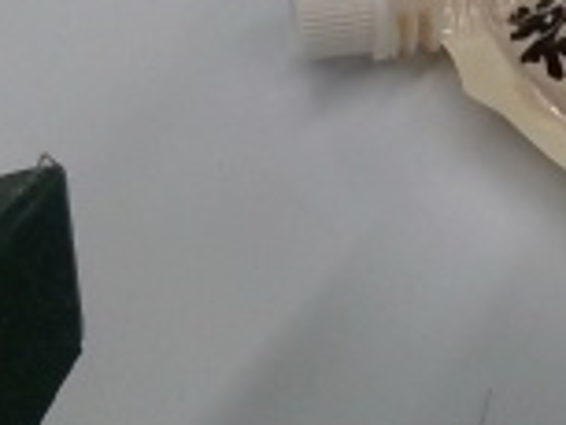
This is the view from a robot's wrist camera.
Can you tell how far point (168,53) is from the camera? 172 millimetres
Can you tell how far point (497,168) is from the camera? 145 millimetres
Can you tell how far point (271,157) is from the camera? 155 millimetres
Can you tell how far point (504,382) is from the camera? 127 millimetres
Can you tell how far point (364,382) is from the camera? 132 millimetres
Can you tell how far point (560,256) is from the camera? 134 millimetres
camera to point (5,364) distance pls 83 millimetres
